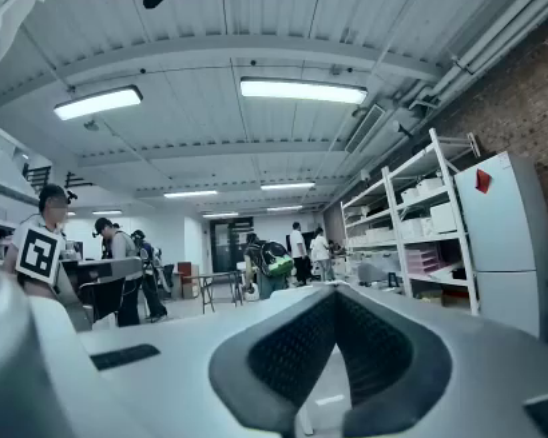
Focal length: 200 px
Measured from the camera, the farther of the surface at x=187, y=114 and the surface at x=162, y=182 is the surface at x=162, y=182.
The surface at x=524, y=124 and the surface at x=187, y=114 are 3.83 m apart.
Between the surface at x=524, y=124 and the surface at x=377, y=265, the lens is nearest to the surface at x=524, y=124.
The camera depth at the surface at x=324, y=166 is 4.45 m.
Between the surface at x=259, y=20 and the surface at x=489, y=180, the lens is nearest to the surface at x=489, y=180.
A string stretched from the surface at x=162, y=182 to the surface at x=377, y=265 would measure 4.97 m.
